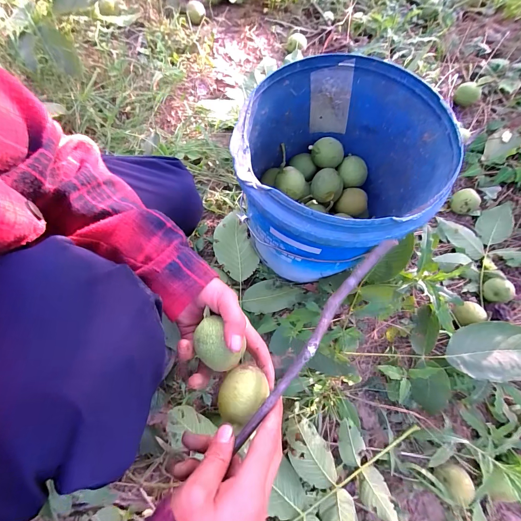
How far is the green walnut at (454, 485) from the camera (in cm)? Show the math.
Opposite edges: (443, 464), (471, 503)
True size ~ 6.9 cm
Size in pixels = sqrt((471 - 443)**2 + (503 - 464)**2) = 48 px
Focal length ~ 300 px
Depth = focal length * true size / size in pixels = 300 * 6.9 / 48 = 43.1 cm
